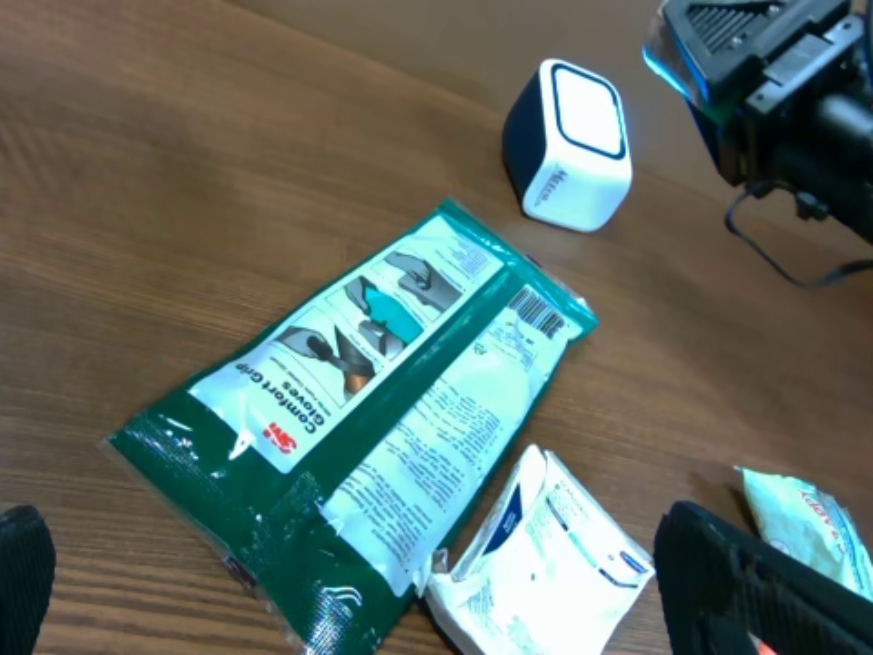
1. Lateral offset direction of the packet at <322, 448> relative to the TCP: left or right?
left
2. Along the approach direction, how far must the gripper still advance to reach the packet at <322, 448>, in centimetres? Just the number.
14.9
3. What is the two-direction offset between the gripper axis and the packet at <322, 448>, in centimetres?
1.5 left; 9.6 down
